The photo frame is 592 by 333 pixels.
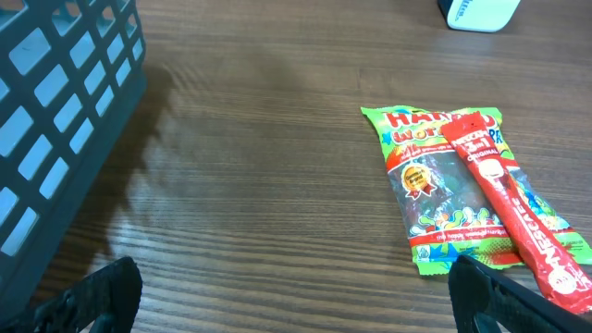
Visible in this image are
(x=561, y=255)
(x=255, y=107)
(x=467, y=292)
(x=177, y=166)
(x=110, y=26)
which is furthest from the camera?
(x=255, y=107)

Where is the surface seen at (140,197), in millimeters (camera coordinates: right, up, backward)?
(-129, -25, -245)

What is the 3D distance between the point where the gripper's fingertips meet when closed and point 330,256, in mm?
139

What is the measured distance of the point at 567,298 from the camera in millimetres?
190

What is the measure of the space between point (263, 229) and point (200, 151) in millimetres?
98

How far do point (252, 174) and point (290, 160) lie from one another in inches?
1.47

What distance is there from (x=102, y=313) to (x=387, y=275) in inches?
7.53

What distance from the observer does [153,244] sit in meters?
0.224

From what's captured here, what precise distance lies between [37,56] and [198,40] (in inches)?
9.20

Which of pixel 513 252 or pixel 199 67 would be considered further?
pixel 199 67

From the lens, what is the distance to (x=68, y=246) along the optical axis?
21.9cm

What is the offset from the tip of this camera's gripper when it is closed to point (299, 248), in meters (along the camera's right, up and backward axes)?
(0.003, -0.028, -0.135)

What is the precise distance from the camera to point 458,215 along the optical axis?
0.223 m

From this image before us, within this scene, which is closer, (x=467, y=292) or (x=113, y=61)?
(x=467, y=292)

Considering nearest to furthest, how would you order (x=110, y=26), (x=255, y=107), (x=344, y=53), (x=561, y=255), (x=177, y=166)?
(x=561, y=255) < (x=110, y=26) < (x=177, y=166) < (x=255, y=107) < (x=344, y=53)

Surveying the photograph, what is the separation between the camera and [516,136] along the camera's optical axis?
31.4 centimetres

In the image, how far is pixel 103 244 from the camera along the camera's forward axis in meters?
0.221

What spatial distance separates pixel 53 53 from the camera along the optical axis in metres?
0.169

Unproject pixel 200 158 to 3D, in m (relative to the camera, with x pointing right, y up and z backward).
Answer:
(-0.088, 0.008, -0.272)

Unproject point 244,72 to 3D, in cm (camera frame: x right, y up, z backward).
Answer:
(-6.0, 10.9, -34.6)

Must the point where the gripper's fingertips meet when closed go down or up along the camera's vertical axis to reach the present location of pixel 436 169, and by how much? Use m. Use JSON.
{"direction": "up", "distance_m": 0.032}

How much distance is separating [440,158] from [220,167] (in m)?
0.189

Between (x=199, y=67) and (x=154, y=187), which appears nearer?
(x=154, y=187)

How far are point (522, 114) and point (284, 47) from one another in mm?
289

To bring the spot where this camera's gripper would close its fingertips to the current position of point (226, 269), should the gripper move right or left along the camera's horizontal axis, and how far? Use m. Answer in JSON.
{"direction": "left", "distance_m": 0.050}

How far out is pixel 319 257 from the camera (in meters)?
0.226

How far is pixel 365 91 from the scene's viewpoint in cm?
34.1
